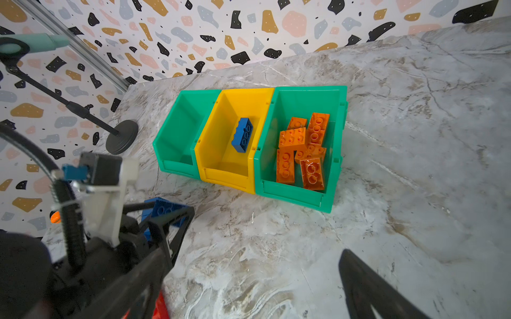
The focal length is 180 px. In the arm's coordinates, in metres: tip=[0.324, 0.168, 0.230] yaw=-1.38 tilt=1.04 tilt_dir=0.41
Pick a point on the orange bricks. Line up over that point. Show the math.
Orange bricks: pixel (302, 146)
Where the gripper would land: (301, 268)
Offset right in the image ≈ 0.029 m
Offset up in the image ≈ 0.169 m
Image right, in the arm's axes = (cos(yaw), sin(yaw)) = (cos(-1.38), sin(-1.38)) = (0.190, -0.982)
Image up, in the arm's axes = (-sin(yaw), cos(yaw)) = (0.982, 0.190)
Move = offset right × image right + offset up × image up = 0.029 × (0.190, -0.982) + 0.169 × (0.982, 0.190) = (0.171, 0.004) m
New position = tip + move = (0.324, 0.168) + (0.171, 0.004) = (0.495, 0.172) m
Length of the move = √(0.171² + 0.004²) = 0.171 m
Lined up before the move (within 0.02 m)? 0.171 ≥ 0.02, so no
